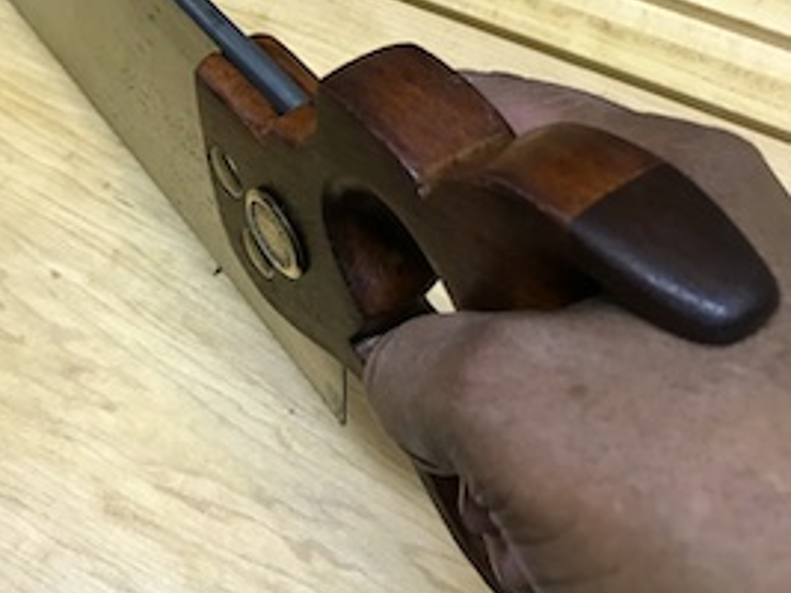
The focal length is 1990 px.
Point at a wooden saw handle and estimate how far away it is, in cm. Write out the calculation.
Pixel: (460, 206)
Opposite edges: (211, 152), (774, 283)
Apparent span = √((774 − 211)² + (283 − 152)²) = 578 px
Real span ≈ 10.4 cm
Distance = focal length × real span / apparent span = 1990 × 10.4 / 578 = 35.8 cm
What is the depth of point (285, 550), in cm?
42.4
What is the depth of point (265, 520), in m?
0.43
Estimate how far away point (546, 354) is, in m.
0.34
